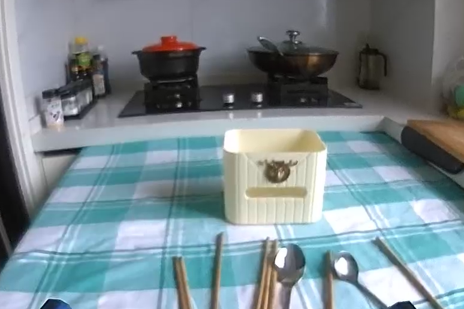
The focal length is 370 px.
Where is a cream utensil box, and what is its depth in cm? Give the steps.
Pixel: (275, 170)
Edge pixels: (223, 176), (324, 176)
Span in pixels = 324 − 223 = 101 px
True span ≈ 15.9 cm
Depth = focal length × true span / span in pixels = 370 × 15.9 / 101 = 58.2 cm
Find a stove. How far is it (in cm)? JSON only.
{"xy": [185, 94], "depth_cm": 118.0}
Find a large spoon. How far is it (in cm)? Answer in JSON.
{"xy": [288, 262], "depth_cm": 48.8}
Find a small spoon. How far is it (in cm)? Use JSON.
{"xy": [345, 265], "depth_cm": 47.7}
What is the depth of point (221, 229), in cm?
60.0
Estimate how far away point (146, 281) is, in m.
0.483
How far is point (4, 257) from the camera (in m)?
1.032
